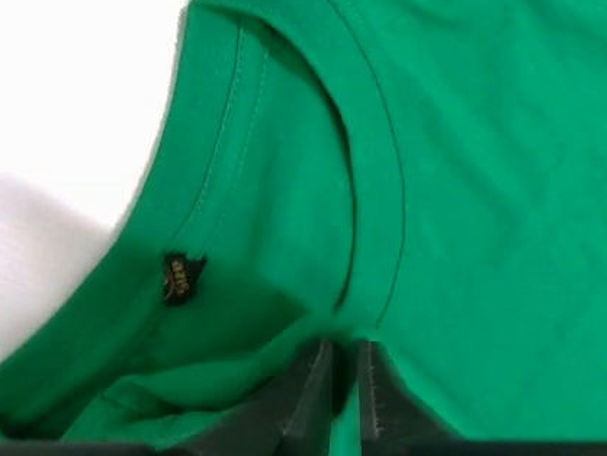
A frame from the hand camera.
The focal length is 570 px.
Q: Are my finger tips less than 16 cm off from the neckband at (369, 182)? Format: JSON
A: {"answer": true}
